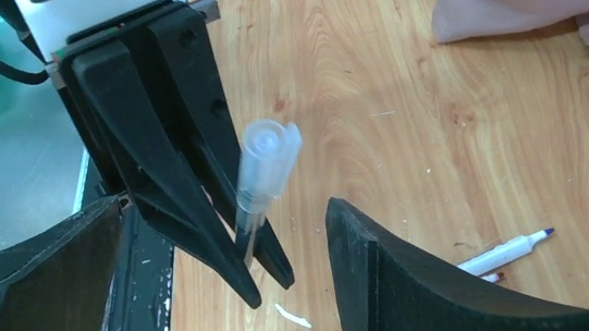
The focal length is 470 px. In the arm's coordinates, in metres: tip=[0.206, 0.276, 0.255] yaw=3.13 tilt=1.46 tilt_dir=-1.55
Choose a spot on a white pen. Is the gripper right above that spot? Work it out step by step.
White pen: at (515, 248)
Going straight down, the gripper lands at: (274, 267)
Error right in the picture ≈ 0.124 m
Error up in the picture ≈ 0.053 m
Picture right, in the arm's axes = (cos(yaw), sin(yaw)) = (cos(3.13), sin(3.13)) = (-1.000, 0.012)
Picture up, in the arm's axes = (-sin(yaw), cos(yaw)) = (-0.012, -1.000)
Move = error right × picture right + error up × picture up = 0.124 × (-1.000, 0.012) + 0.053 × (-0.012, -1.000) = (-0.125, -0.052) m
Target = tip + move = (0.206, 0.276) + (-0.125, -0.052) = (0.081, 0.224) m
Distance to move = √((-0.125)² + (-0.052)²) = 0.135 m
Lined up (within 0.02 m)? 0.135 ≥ 0.02, so no
